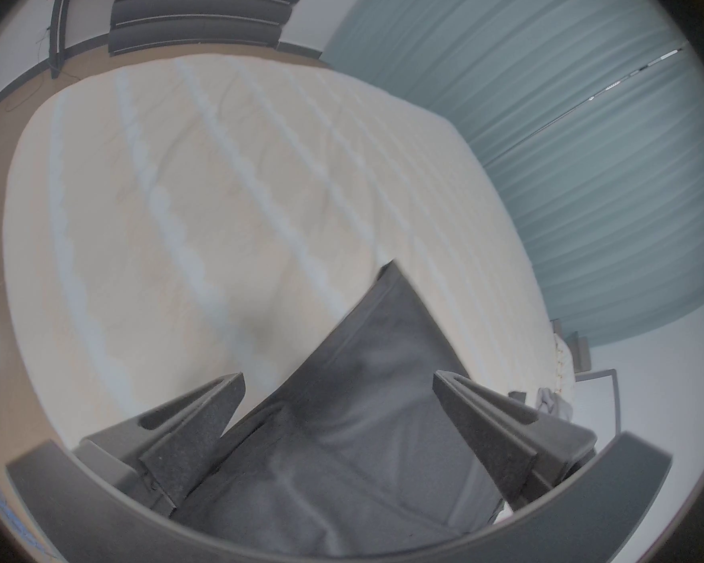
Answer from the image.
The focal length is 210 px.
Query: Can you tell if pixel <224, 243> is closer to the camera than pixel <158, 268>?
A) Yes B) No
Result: B)
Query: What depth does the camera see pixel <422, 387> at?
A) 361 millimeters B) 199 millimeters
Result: B)
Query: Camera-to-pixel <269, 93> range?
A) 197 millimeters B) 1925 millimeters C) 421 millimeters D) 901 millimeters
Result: A)
